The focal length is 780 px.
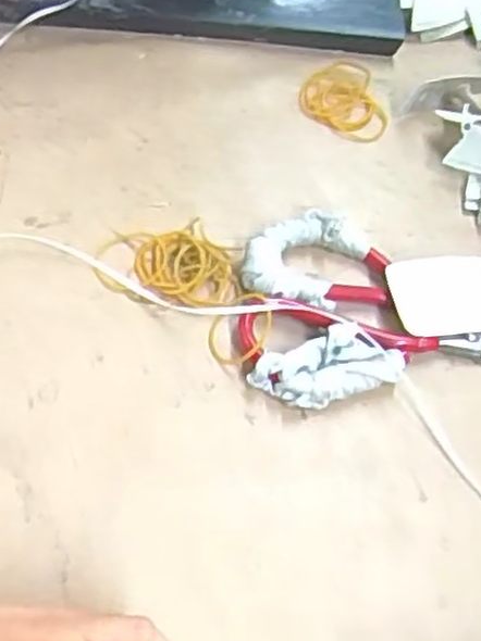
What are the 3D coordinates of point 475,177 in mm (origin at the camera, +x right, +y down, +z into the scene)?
(157, -96, 521)

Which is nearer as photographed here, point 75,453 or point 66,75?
point 75,453

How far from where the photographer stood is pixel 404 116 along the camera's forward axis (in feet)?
1.831

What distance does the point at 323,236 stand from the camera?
1.572 feet

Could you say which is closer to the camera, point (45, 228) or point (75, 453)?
point (75, 453)

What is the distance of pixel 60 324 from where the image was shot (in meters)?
0.443

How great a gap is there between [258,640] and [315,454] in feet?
0.322

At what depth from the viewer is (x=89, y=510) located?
390 mm

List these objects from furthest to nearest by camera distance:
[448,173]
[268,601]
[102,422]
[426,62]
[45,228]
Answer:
[426,62], [448,173], [45,228], [102,422], [268,601]

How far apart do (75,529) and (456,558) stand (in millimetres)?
191

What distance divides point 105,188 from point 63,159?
1.50 inches

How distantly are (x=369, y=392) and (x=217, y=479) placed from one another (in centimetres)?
10.0

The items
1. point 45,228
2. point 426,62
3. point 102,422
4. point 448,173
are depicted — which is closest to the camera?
point 102,422

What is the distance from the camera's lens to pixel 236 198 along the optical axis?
501 mm

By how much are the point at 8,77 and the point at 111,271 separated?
7.08 inches

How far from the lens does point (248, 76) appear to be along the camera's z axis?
56.7 cm

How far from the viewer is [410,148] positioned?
21.46 inches

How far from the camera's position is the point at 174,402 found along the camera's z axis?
16.83 inches

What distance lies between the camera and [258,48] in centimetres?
58.1

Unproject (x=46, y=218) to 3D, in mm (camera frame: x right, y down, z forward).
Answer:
(-121, -63, 480)

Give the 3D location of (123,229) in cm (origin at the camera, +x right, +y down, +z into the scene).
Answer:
(-7.3, -5.7, 48.2)

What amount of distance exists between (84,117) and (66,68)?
0.167 feet
